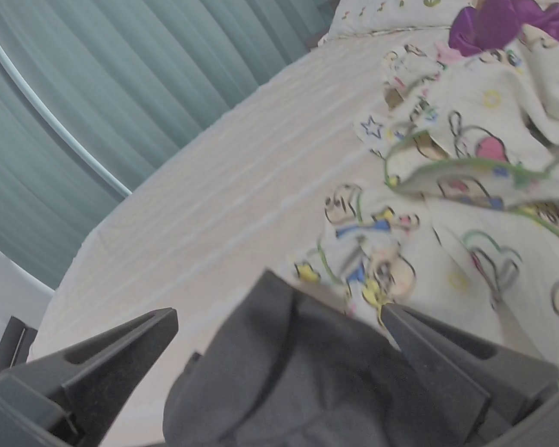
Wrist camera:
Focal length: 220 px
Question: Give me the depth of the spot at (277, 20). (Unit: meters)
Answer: 0.929 meters

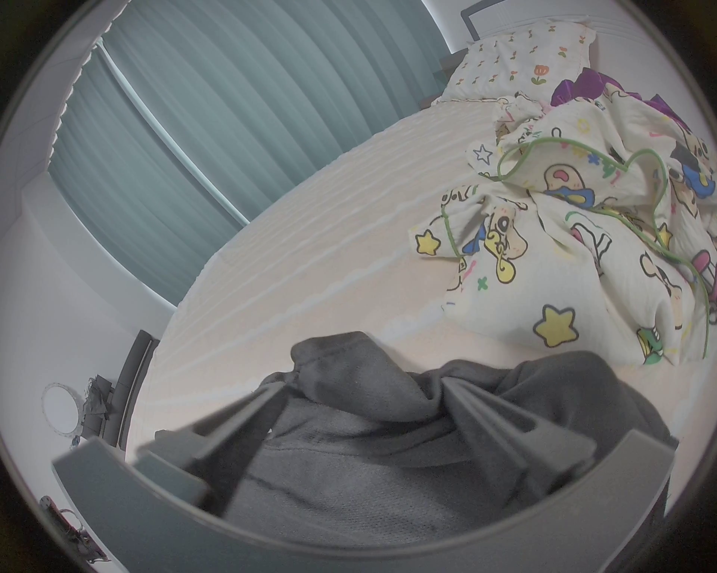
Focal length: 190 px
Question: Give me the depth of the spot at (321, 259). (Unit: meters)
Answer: 0.257 meters

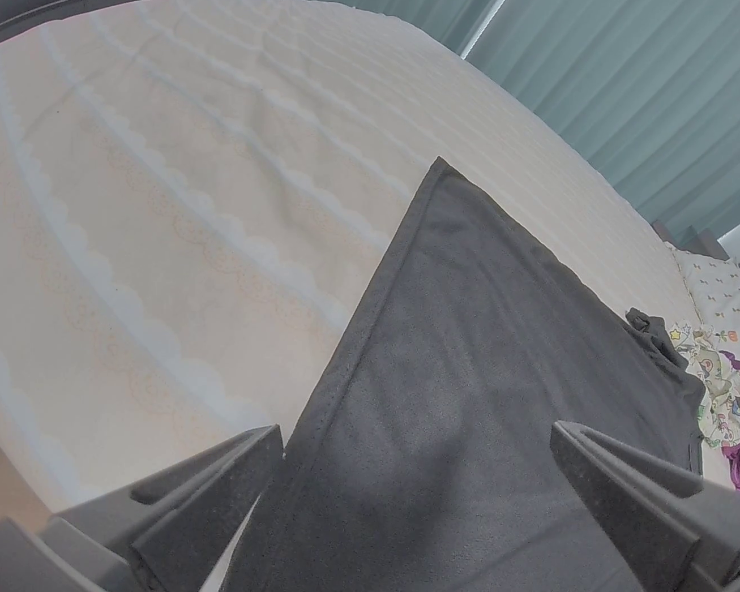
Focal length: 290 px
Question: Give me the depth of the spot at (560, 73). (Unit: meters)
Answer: 0.990 meters

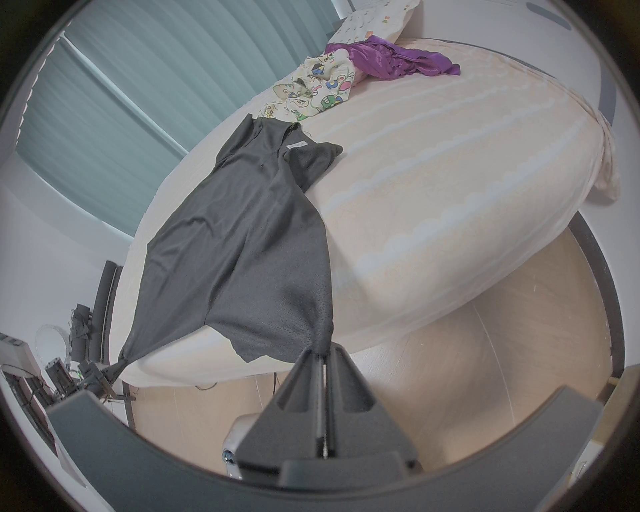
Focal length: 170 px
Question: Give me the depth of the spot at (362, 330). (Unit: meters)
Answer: 0.164 meters

